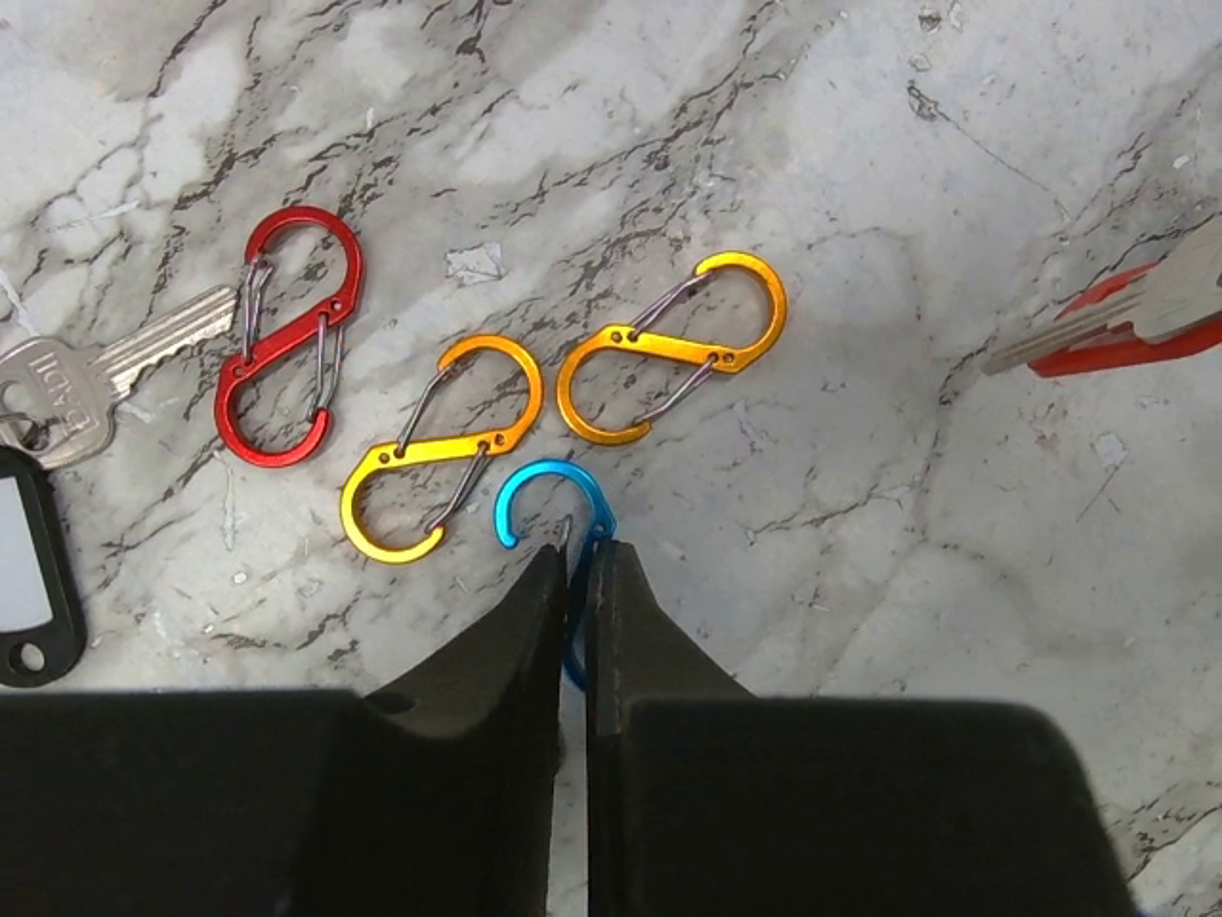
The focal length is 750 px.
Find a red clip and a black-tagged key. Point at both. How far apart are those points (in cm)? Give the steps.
Red clip: pixel (260, 352), depth ≈ 14.4 cm
Black-tagged key: pixel (41, 606), depth ≈ 14.6 cm
Offset in the image plane ≈ 6.7 cm
Depth offset = 14.6 - 14.4 = 0.2 cm
Distance = √(offset in the image plane² + depth offset²) = √(6.7² + 0.2²) = 6.7 cm
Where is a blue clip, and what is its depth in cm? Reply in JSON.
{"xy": [600, 530], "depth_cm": 15.5}
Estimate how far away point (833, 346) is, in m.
0.156
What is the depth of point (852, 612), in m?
0.159
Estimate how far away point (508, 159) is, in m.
0.150
